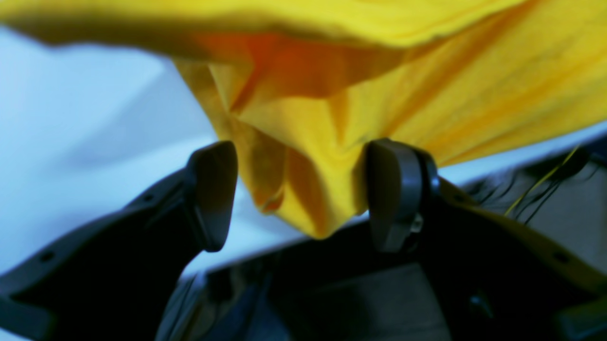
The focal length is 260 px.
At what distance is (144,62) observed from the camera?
0.359ft

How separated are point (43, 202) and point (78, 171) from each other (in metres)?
0.044

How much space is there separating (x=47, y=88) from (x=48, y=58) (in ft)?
0.049

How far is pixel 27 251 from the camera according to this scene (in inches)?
7.09

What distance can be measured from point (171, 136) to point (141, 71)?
30mm

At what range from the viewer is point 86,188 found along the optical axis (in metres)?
0.144

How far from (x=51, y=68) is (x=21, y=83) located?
23 mm

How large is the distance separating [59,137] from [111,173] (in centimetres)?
3.3

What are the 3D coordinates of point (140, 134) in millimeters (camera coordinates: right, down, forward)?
(-81, -18, 123)

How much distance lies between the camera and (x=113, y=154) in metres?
0.131

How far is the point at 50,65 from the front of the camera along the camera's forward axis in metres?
0.118

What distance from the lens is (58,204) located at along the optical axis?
0.154m

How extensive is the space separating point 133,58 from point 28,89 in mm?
66

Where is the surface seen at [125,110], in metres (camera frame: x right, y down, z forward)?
(-0.086, -0.030, 0.120)

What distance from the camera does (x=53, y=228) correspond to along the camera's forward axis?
0.536ft

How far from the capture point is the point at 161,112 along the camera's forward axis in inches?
4.61

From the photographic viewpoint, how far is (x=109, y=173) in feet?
0.447

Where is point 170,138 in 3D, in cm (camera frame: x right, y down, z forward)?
(-6.5, -1.6, 12.1)
